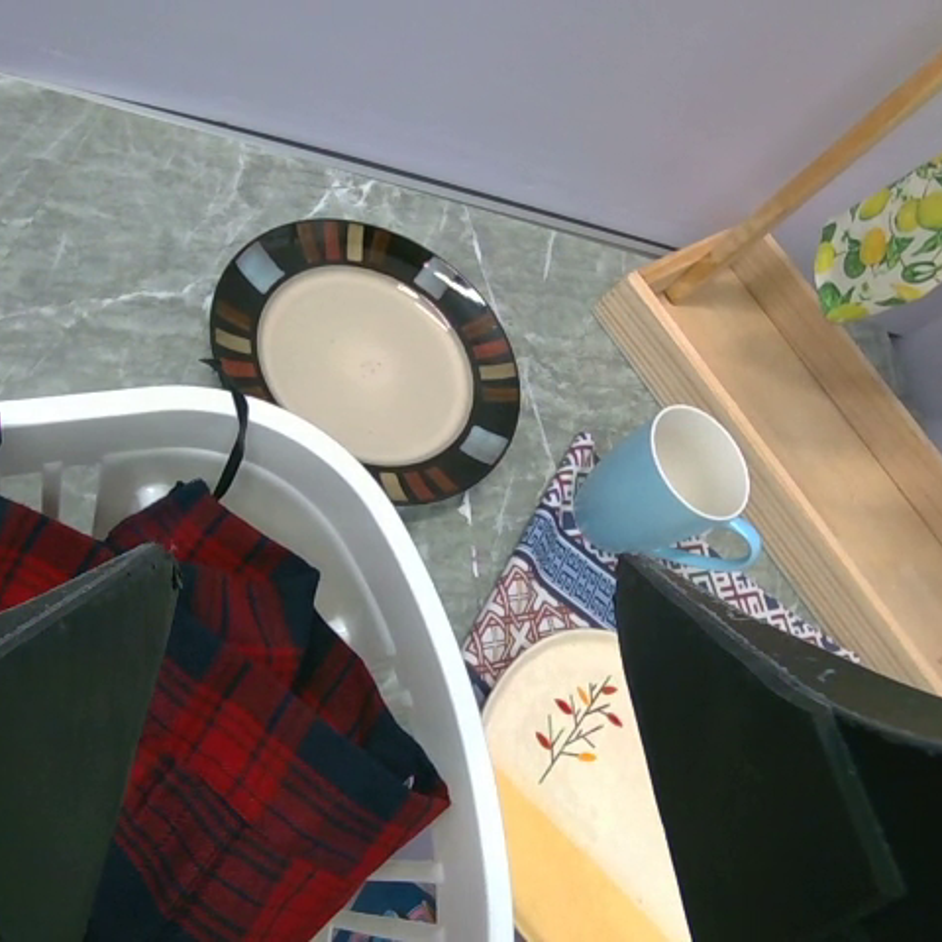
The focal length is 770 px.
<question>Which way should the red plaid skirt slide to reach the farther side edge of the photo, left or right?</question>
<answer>Right.</answer>
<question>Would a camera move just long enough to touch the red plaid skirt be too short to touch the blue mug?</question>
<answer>Yes.</answer>
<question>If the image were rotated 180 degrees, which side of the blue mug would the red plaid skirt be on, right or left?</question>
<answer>Right.</answer>
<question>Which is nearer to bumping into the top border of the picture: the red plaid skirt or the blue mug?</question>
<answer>The blue mug.</answer>
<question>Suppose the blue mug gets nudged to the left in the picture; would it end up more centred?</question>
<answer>Yes.</answer>
